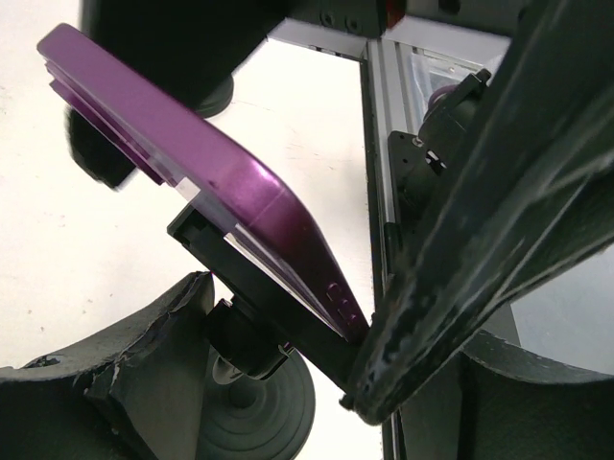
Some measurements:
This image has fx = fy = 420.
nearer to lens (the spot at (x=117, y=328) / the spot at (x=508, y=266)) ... spot at (x=508, y=266)
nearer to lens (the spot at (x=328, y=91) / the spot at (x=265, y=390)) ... spot at (x=265, y=390)
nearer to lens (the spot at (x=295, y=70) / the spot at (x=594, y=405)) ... spot at (x=594, y=405)
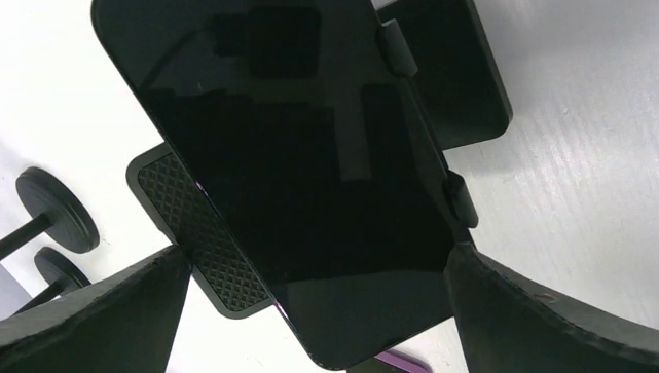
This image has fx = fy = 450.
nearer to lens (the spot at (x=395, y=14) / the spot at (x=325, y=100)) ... spot at (x=325, y=100)
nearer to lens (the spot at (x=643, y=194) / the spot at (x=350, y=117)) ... spot at (x=350, y=117)
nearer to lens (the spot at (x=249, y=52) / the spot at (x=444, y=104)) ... spot at (x=249, y=52)
